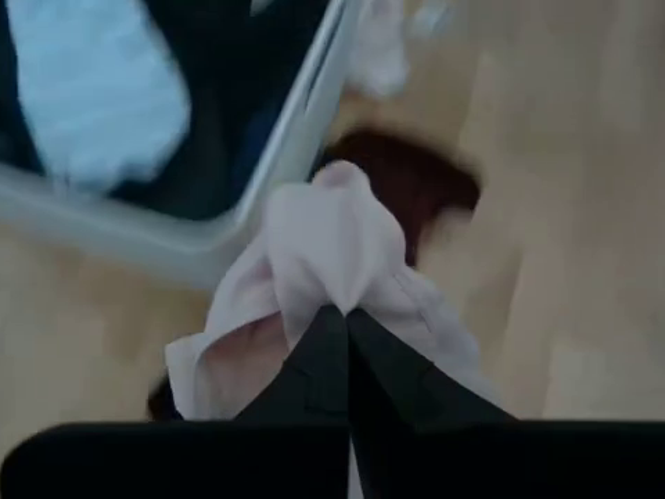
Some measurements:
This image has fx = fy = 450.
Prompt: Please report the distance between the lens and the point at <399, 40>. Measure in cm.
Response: Approx. 50.7 centimetres.

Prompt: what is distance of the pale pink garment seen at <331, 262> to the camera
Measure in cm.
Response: Approx. 11.8 centimetres.

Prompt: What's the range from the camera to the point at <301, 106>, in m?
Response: Approx. 0.255 metres.

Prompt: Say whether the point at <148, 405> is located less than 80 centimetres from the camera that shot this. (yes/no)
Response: Yes.

